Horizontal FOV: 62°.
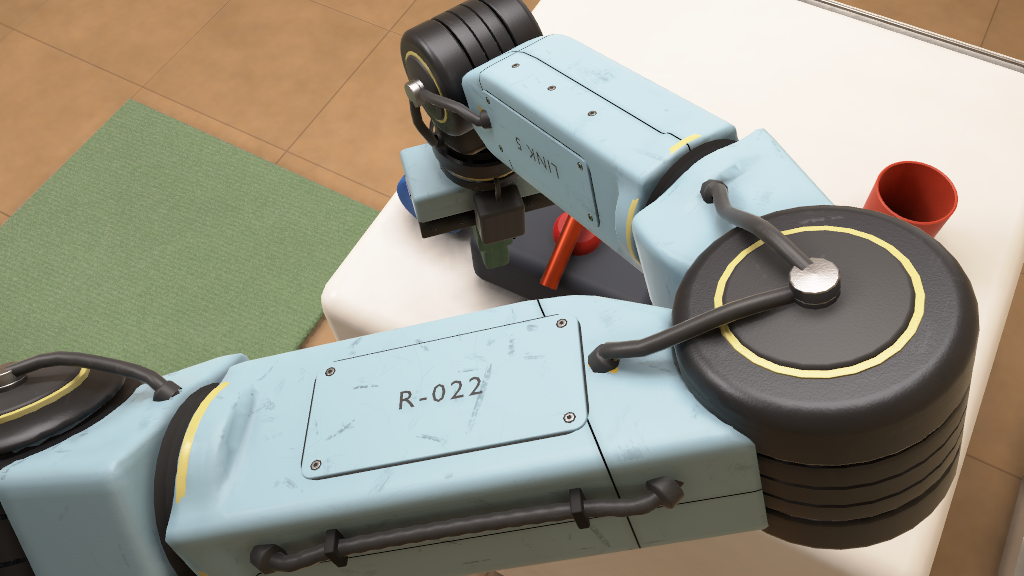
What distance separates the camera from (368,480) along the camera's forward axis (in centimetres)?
29.4

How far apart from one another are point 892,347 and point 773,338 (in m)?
0.034

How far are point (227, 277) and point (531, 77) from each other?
1544mm

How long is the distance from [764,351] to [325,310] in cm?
63.5

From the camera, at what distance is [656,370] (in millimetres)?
289

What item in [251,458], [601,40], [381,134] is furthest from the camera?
[381,134]

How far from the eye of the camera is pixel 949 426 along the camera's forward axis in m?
0.267

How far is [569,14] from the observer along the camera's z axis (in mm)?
1014

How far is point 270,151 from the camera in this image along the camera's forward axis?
2.036m

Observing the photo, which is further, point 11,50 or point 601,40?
point 11,50

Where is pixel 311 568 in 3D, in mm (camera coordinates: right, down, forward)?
(-75, 105, 320)

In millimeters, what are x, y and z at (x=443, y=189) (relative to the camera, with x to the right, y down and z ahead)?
(-46, -66, 578)

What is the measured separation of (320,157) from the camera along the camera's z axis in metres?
2.022

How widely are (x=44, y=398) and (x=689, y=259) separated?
26.1cm

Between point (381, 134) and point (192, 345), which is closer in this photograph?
point (192, 345)

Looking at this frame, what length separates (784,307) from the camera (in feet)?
0.895

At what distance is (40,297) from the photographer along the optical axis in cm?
183.0

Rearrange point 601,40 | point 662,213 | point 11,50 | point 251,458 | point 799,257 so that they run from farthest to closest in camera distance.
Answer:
point 11,50, point 601,40, point 662,213, point 251,458, point 799,257

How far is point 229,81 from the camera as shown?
2.155m

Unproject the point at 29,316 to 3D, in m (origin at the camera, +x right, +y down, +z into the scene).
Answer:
(-1.016, 0.060, 1.807)

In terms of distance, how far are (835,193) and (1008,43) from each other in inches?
64.43

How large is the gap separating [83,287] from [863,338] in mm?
1884

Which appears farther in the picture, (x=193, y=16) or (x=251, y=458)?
(x=193, y=16)
